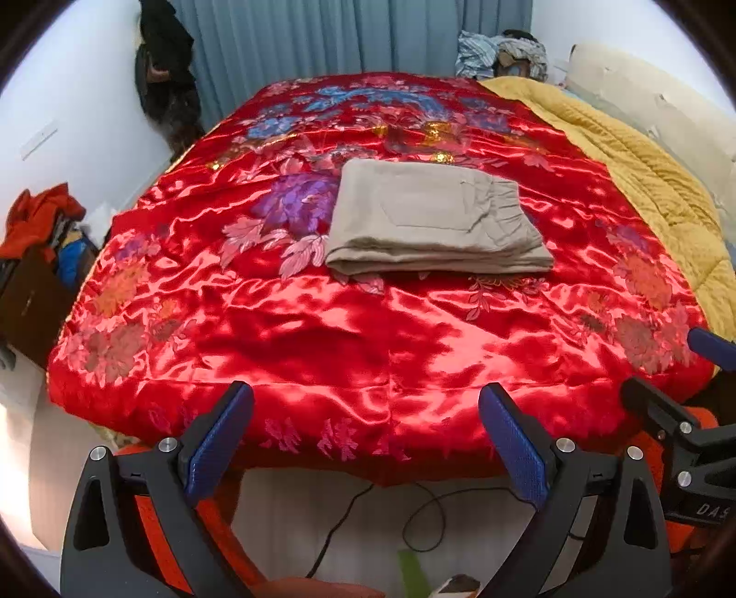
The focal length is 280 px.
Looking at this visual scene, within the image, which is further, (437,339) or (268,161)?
(268,161)

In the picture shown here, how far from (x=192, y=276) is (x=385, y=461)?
1.089ft

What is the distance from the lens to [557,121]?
28.70 inches

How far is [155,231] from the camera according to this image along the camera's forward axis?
42.6cm

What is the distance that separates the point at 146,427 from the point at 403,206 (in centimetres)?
42.5

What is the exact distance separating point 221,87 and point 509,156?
2367mm

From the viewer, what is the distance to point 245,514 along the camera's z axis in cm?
53.7

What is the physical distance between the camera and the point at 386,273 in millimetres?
326

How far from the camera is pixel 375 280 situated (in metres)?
0.320

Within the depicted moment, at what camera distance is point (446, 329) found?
279 millimetres

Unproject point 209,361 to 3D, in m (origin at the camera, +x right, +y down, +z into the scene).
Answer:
(-0.159, 0.059, 0.256)

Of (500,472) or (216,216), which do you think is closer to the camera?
(500,472)

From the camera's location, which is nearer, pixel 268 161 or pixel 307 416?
pixel 307 416

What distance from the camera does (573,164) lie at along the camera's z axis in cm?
51.0

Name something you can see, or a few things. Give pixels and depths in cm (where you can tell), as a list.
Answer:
- orange garment (37, 239)
- red floral bedspread (350, 341): 27.3 cm
- black cable (418, 514)
- yellow quilt (644, 170)
- dark coat (166, 78)

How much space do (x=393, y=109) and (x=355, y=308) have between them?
73.2 centimetres

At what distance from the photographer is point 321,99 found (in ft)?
2.740

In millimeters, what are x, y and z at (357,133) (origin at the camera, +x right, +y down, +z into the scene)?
(-15, -360, 521)
